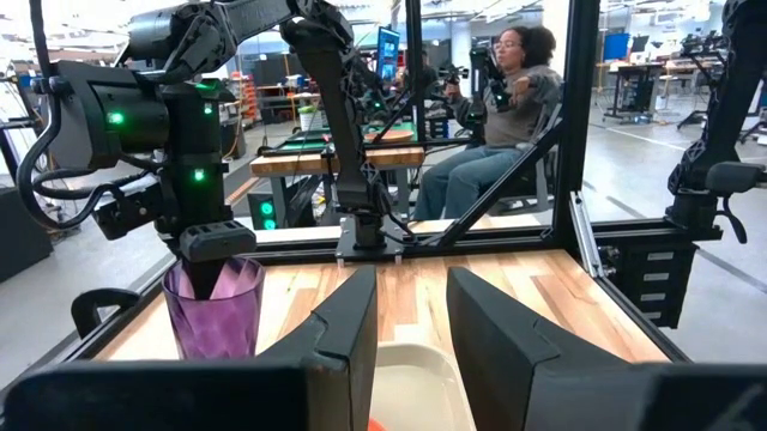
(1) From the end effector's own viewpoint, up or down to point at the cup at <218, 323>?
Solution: down
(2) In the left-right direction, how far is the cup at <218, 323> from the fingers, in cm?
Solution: left 16.4
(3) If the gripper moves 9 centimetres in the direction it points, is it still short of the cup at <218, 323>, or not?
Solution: yep
